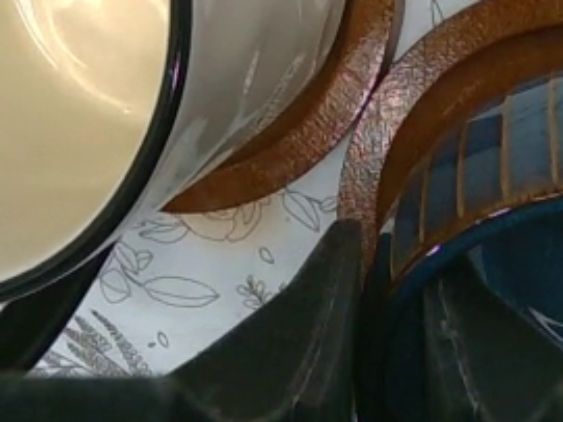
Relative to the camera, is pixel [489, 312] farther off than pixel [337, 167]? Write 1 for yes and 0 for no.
0
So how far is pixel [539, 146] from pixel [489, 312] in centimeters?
2.4
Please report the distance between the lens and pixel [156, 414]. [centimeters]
3.9
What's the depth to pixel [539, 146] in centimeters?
10.6
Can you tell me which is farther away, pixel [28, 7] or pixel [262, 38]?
pixel [28, 7]
